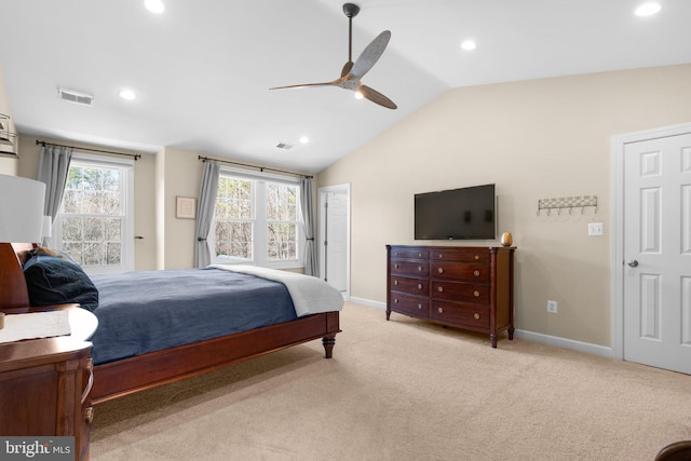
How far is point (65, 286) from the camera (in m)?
1.777
